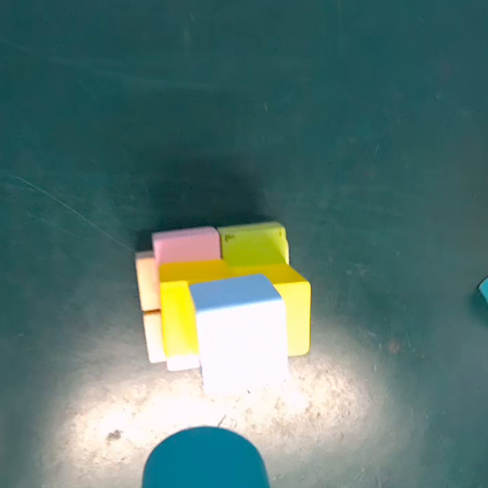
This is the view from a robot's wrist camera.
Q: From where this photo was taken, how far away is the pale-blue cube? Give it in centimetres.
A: around 16.5 cm
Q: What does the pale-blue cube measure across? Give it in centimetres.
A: around 3.2 cm
